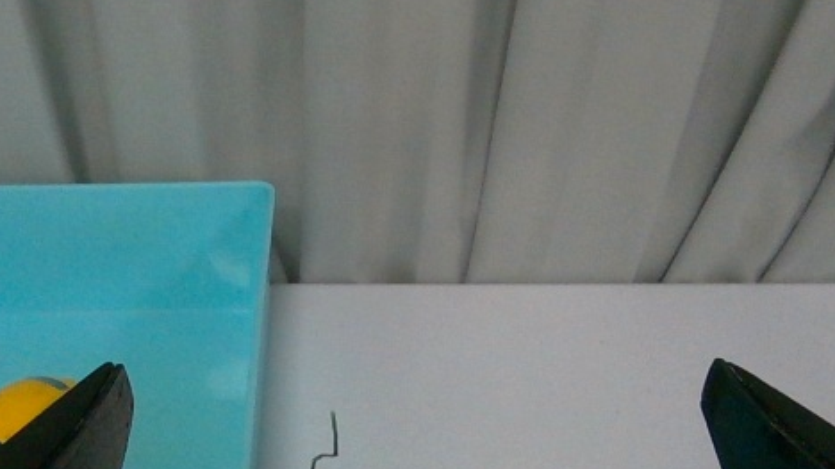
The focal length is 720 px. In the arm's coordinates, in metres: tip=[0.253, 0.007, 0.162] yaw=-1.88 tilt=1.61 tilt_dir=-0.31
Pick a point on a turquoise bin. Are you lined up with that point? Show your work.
Turquoise bin: pixel (191, 318)
Going straight down, the gripper lands: below the image
Gap right in the image ≈ -0.110 m
Gap up in the image ≈ 0.330 m
Image right, in the arm's axes = (cos(yaw), sin(yaw)) = (cos(-1.88), sin(-1.88)) = (-0.304, -0.953)
Image up, in the arm's axes = (-sin(yaw), cos(yaw)) = (0.953, -0.304)
Move = gap right * image right + gap up * image up = -0.110 * (-0.304, -0.953) + 0.330 * (0.953, -0.304) = (0.348, 0.005) m
Target = tip + move = (0.253, 0.007) + (0.348, 0.005) = (0.601, 0.012) m
Distance to move = sqrt(0.348^2 + 0.005^2) = 0.348 m
Lined up (within 0.02 m)? 0.348 >= 0.02, so no
